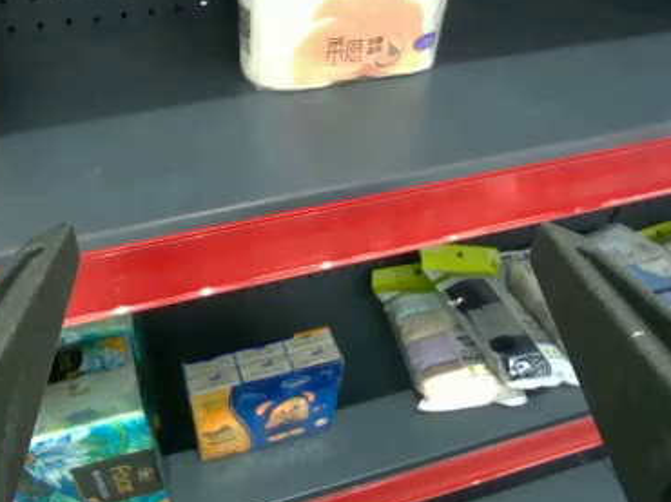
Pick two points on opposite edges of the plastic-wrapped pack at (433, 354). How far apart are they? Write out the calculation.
True span ≈ 22.3 cm
Edges: (372, 278), (475, 407)
Span in pixels = √((475 - 372)² + (407 - 278)²) = 165 px
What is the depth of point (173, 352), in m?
0.789
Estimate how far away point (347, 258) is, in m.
0.368
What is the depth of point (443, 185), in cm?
36.7
